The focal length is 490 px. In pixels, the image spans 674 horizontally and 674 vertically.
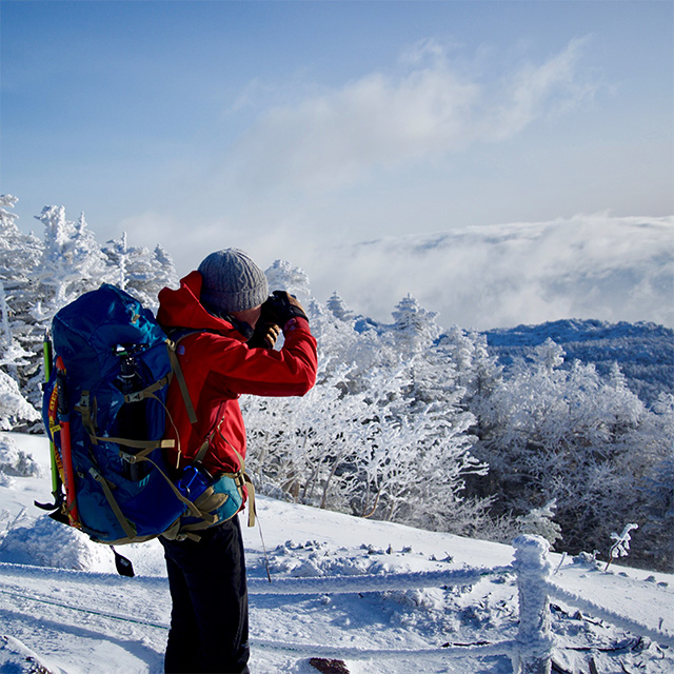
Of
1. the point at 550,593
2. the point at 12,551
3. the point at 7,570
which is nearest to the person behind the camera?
the point at 550,593

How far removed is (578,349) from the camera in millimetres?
76438

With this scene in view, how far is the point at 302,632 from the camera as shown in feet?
10.9

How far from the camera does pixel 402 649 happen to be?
2971mm

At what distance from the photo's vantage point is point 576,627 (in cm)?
336

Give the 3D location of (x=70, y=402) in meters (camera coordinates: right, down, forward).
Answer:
(-1.06, 0.26, 1.96)

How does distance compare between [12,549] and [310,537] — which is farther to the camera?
[310,537]

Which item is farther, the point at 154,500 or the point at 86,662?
the point at 86,662

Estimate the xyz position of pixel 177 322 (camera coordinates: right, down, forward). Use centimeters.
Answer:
(-68, -6, 211)

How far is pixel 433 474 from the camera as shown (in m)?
17.1

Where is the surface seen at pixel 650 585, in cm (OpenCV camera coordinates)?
(293, 232, 461)

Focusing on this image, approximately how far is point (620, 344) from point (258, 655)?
84.1 meters

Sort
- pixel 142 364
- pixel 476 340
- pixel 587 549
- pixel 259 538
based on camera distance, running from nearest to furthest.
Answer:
pixel 142 364
pixel 259 538
pixel 587 549
pixel 476 340

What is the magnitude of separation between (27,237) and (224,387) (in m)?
23.0

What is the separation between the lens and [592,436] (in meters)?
27.1

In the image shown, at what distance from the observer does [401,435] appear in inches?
564

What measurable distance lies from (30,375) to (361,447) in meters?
14.3

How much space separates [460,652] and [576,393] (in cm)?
2930

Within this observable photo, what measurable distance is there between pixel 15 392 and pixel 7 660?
11937 mm

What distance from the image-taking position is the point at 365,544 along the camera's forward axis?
518 cm

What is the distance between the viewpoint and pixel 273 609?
141 inches

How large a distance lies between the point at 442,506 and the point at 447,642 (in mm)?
15046

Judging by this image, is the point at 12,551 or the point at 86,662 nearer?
the point at 86,662
